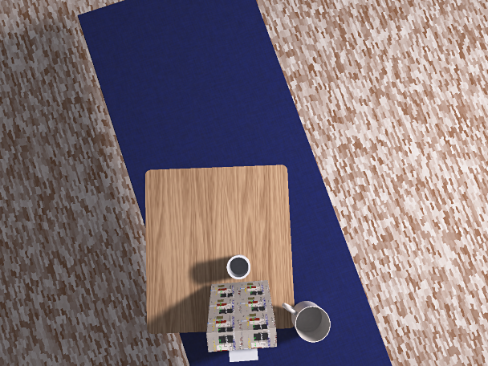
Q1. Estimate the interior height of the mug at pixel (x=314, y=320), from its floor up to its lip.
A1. 10.2 centimetres

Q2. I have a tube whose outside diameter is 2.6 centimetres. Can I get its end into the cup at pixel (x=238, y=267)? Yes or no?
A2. yes

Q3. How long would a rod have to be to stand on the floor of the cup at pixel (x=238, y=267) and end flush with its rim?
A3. 8.7 centimetres

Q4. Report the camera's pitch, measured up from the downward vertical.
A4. 8°

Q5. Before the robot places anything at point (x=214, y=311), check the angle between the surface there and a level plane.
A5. 68°

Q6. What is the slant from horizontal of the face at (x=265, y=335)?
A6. 22°

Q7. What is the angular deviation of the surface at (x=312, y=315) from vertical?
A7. 90°

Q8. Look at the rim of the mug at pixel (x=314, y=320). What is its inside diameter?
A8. 8.3 centimetres

